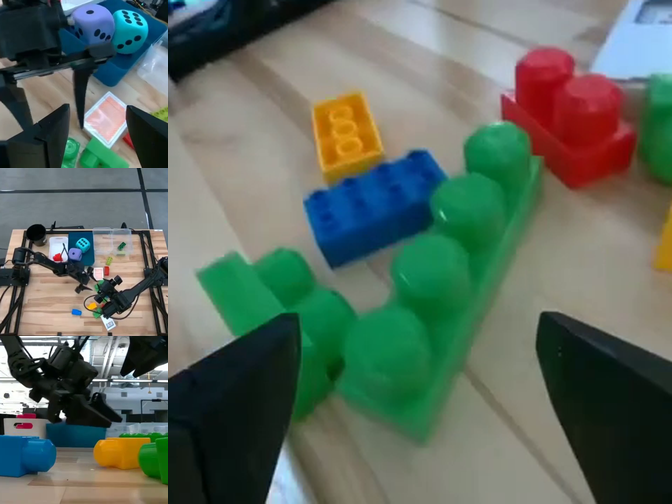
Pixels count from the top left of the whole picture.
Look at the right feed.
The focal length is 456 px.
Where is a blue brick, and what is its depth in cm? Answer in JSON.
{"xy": [370, 208], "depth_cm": 19.5}
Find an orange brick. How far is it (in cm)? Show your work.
Position in the image: (347, 134)
Edge pixels: (315, 144), (376, 127)
Apparent size = sqrt((376 - 315)^2 + (144 - 127)^2) = 63 px
Real size ≈ 3.3 cm
Depth = focal length * real size / apparent size = 456 * 3.3 / 63 = 23.9 cm
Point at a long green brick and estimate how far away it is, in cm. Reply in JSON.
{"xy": [445, 299], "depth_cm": 15.1}
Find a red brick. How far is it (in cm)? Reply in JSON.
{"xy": [571, 105], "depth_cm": 19.0}
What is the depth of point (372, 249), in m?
0.205
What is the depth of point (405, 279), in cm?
15.3
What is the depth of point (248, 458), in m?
0.075
